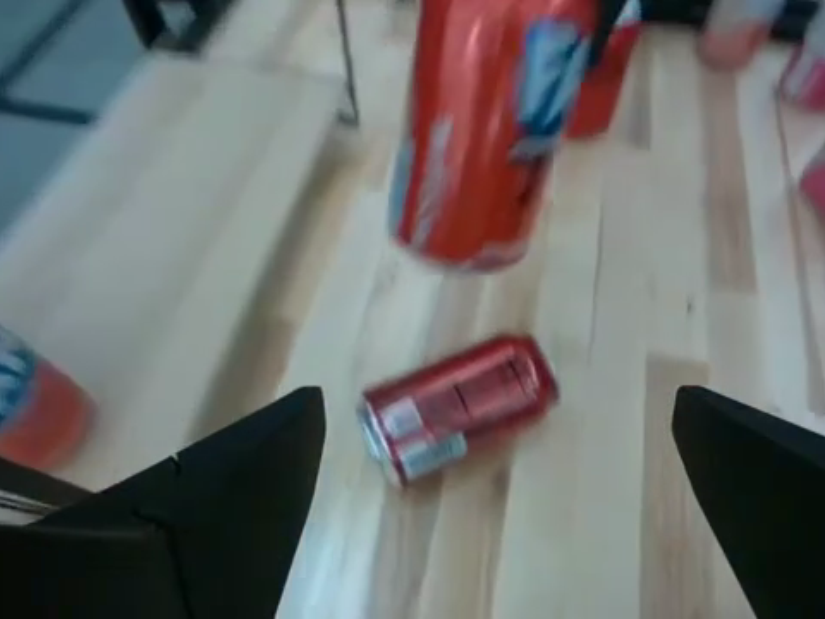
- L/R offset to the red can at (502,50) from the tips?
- right: 8 mm
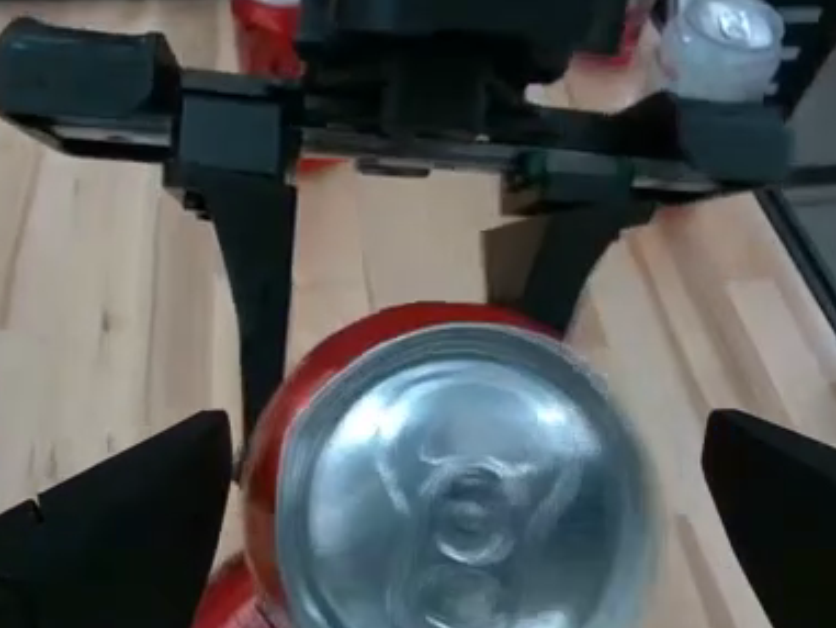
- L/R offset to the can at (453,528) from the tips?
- left: 3 mm
